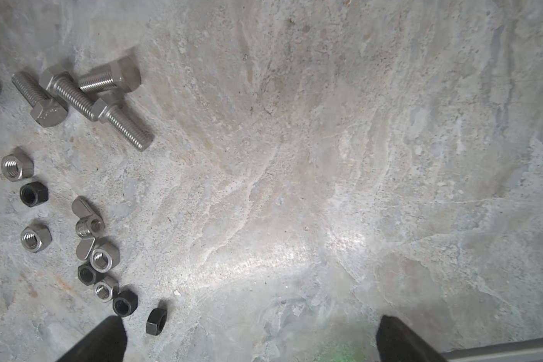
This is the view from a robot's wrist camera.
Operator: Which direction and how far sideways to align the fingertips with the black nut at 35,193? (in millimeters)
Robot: left by 205
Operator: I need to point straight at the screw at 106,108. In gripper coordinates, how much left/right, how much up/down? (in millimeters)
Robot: left by 117, up by 42
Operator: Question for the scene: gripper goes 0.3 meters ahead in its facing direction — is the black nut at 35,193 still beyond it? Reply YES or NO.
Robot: NO.
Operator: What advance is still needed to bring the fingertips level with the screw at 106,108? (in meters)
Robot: 0.161
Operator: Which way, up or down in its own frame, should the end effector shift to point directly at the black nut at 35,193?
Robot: down
